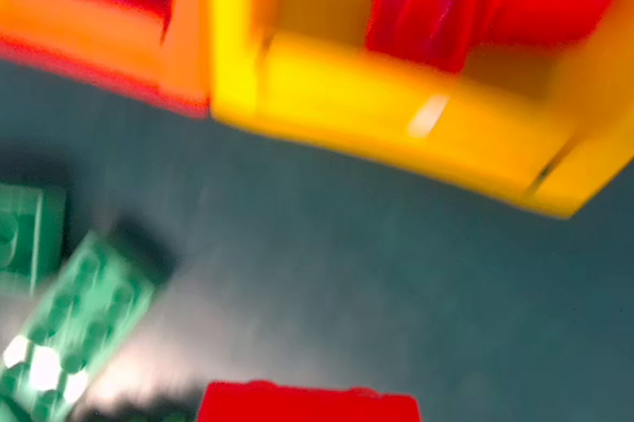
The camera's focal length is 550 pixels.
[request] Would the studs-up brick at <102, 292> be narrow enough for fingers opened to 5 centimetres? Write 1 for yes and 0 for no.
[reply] 1
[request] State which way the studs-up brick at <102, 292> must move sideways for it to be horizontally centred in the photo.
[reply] right
